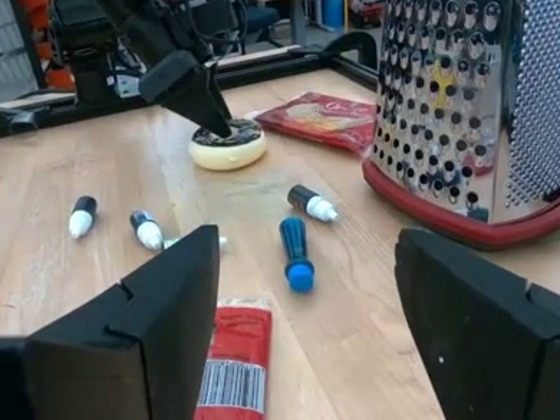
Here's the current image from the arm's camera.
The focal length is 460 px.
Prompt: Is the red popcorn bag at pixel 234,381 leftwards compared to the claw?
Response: Yes

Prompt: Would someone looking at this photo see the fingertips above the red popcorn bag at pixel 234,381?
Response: Yes

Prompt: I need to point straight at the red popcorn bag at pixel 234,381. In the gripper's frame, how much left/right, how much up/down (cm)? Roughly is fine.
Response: 2 cm to the left and 13 cm down

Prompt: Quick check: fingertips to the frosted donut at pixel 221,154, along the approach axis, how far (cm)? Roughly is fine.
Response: 35 cm

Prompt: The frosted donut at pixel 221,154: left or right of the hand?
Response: Left

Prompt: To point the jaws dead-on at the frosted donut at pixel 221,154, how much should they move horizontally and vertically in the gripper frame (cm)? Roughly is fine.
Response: 5 cm to the left and 10 cm down

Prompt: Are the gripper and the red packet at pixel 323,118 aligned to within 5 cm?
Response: No

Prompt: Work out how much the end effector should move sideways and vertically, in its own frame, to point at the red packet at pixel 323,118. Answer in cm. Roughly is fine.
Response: 6 cm to the right and 8 cm down

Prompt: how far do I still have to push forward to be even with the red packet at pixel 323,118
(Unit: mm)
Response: 422 mm

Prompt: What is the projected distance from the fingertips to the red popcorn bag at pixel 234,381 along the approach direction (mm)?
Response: 86 mm

